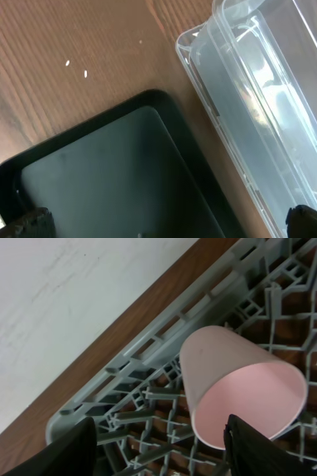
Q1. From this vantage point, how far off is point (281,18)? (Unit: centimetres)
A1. I'd say 32.3 centimetres.

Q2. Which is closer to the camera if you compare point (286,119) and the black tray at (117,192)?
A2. The black tray at (117,192) is closer.

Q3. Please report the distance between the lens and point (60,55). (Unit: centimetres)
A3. It's about 29.7 centimetres away.

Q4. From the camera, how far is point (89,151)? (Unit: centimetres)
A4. About 28.8 centimetres.

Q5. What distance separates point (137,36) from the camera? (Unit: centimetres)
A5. Roughly 32.4 centimetres from the viewpoint.

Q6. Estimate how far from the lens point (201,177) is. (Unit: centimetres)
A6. Somewhere near 31.4 centimetres.

